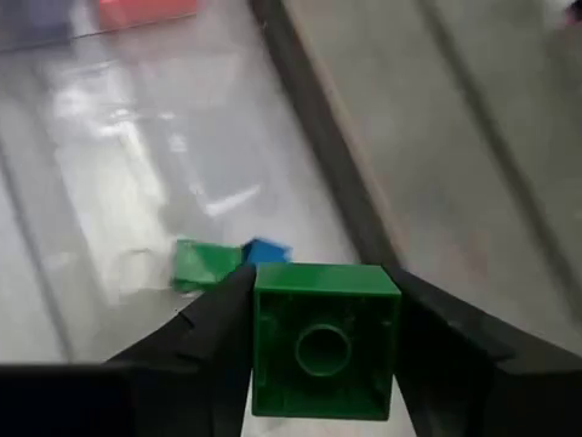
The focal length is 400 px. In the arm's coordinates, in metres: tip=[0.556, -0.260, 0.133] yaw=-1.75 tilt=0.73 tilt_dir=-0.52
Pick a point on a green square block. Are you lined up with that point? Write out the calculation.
Green square block: pixel (325, 340)
Spot straight below the gripper: (312, 287)
Offset right in the image ≈ -0.004 m
Offset up in the image ≈ -0.014 m
Image right, in the arm's axes = (cos(yaw), sin(yaw)) = (cos(-1.75), sin(-1.75)) = (-0.178, -0.984)
Image up, in the arm's axes = (-sin(yaw), cos(yaw)) = (0.984, -0.178)
Move = offset right × image right + offset up × image up = -0.004 × (-0.178, -0.984) + (-0.014) × (0.984, -0.178) = (-0.013, 0.006) m
Goal = tip + move = (0.556, -0.260) + (-0.013, 0.006) = (0.543, -0.254) m
Length of the move = √((-0.013)² + 0.006²) = 0.014 m
Lined up (within 0.02 m)? 0.014 < 0.02, so yes
